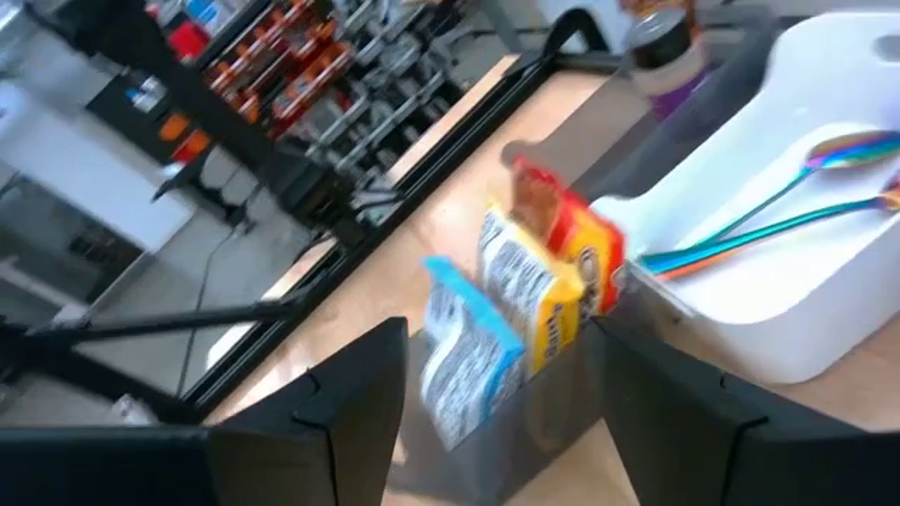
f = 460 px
How far forward must the end effector still travel before its fingertips come level with the orange snack bag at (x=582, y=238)? Answer: 14.4 cm
From the wrist camera, does the orange snack bag show up left or right of the gripper? Answer: right
